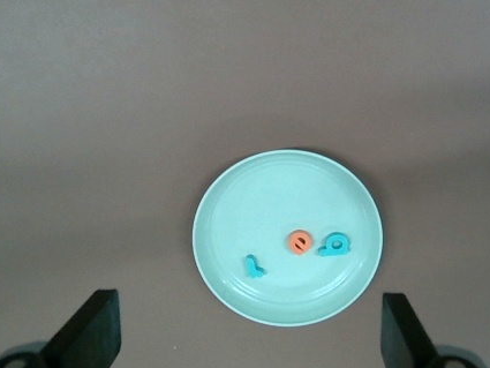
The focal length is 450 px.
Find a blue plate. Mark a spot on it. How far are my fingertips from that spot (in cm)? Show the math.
Where the fingertips would meet: pixel (254, 302), depth ≈ 16.4 cm
Blue plate: pixel (277, 193), depth ≈ 47.3 cm
Ahead = object depth - fingertip depth = 47.3 - 16.4 = 30.9 cm
Right of the fingertips ≈ 0.3 cm
Down from the fingertips ≈ -0.4 cm
Distance = sqrt(ahead^2 + right^2 + down^2) = sqrt(30.9^2 + 0.3^2 + (-0.4)^2) = 30.9 cm
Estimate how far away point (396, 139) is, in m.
0.463
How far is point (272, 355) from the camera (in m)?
0.521
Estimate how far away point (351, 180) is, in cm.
45.7
